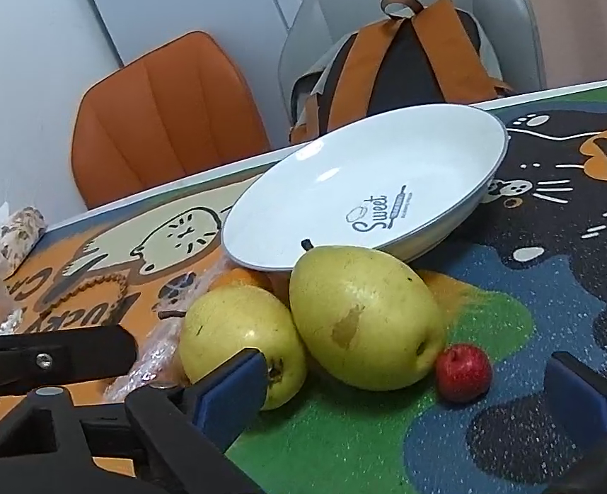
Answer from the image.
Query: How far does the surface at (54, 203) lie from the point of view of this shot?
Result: Around 112.3 cm
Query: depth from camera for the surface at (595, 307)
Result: Around 21.9 cm
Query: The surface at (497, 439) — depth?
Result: Around 19.0 cm
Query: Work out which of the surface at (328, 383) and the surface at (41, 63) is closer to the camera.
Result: The surface at (328, 383)
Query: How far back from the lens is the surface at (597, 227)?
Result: Around 26.1 cm
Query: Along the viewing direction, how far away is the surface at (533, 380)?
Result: Around 20.4 cm
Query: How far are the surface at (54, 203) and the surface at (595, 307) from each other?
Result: Around 116.0 cm
